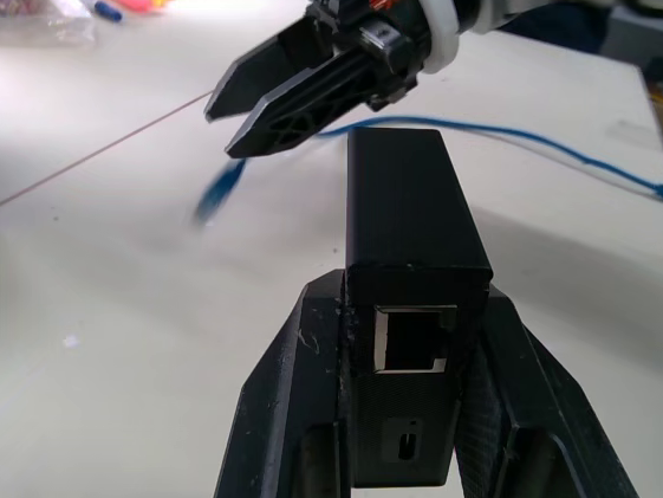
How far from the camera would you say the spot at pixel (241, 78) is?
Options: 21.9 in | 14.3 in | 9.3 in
9.3 in
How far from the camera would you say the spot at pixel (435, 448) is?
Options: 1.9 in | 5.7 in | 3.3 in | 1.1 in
3.3 in
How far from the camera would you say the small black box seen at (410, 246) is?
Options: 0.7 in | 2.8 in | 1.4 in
2.8 in
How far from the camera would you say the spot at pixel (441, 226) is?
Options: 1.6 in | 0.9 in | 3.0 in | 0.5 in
3.0 in
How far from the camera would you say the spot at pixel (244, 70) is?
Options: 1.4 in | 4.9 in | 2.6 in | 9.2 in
9.2 in
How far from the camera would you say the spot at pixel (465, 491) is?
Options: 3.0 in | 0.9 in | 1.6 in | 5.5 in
3.0 in
